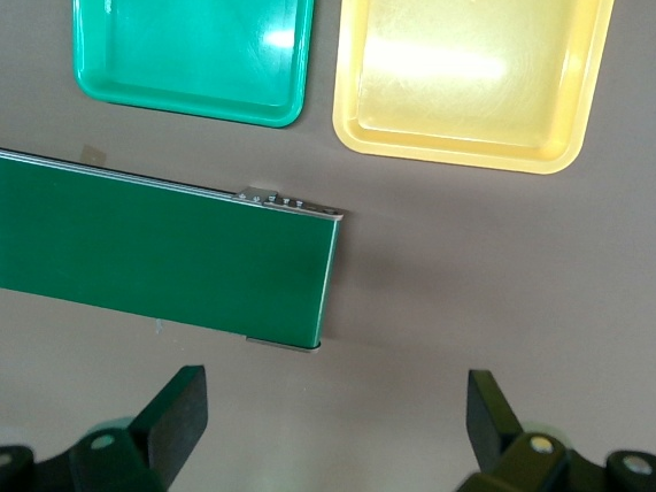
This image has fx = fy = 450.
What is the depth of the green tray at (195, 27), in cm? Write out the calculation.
Physical size: about 25.4 cm
Edges: (74, 33), (309, 33)
Size in pixels = 309 - 74 = 235 px
Depth = focal length * physical size / size in pixels = 450 * 25.4 / 235 = 48.6 cm
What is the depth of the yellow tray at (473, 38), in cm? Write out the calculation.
Physical size: about 26.3 cm
Edges: (341, 37), (599, 58)
Size in pixels = sqrt((599 - 341)^2 + (58 - 37)^2) = 259 px
Depth = focal length * physical size / size in pixels = 450 * 26.3 / 259 = 45.7 cm
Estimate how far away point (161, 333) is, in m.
0.579
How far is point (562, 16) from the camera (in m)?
0.460
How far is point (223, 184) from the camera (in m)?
0.525
